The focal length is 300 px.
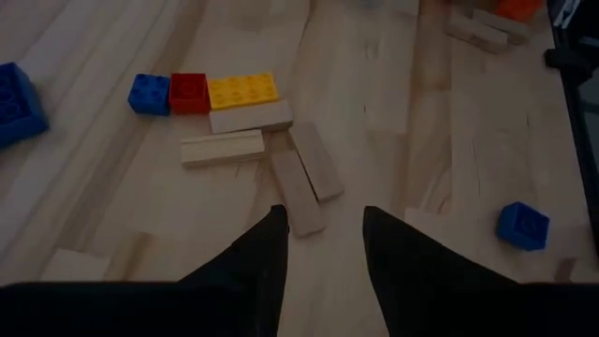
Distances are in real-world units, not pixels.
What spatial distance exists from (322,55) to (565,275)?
0.325 metres

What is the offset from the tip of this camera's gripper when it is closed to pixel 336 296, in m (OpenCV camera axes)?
(0.018, 0.082, 0.135)

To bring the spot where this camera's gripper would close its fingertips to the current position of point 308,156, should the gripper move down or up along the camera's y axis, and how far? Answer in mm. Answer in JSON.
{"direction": "up", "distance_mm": 32}

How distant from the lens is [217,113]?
27.9cm

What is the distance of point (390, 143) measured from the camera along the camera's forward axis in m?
0.311

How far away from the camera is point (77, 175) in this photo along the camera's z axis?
10.08 inches

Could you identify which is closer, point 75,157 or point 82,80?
point 75,157

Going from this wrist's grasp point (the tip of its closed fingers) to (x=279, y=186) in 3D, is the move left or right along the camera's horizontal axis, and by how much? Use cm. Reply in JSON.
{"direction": "left", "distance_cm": 3.0}

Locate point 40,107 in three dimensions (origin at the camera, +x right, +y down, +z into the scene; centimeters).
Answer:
(-23.6, -5.8, 27.1)

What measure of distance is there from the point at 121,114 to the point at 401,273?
29.7 centimetres

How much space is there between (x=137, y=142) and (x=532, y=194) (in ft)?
1.287

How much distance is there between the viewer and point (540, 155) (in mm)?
331

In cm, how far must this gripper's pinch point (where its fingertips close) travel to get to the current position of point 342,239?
16.2

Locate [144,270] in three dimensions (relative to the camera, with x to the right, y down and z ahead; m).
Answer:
(-0.122, 0.077, 0.234)

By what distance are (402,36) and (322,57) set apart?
115 millimetres

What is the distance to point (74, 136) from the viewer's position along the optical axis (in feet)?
0.884

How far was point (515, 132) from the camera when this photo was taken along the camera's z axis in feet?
1.113

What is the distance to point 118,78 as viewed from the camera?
300mm

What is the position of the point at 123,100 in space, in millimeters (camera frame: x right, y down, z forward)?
(-173, -68, 290)

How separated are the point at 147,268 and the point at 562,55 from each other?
53.6cm

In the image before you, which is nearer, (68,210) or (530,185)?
(68,210)

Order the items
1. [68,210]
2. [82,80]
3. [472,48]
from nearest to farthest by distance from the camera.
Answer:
[68,210] → [82,80] → [472,48]

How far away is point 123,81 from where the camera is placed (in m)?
0.299

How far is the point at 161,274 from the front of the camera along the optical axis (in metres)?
0.234

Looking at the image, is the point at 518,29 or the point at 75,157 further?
the point at 518,29

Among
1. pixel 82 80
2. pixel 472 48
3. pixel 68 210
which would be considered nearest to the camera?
pixel 68 210

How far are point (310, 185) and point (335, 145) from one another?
5.9 centimetres
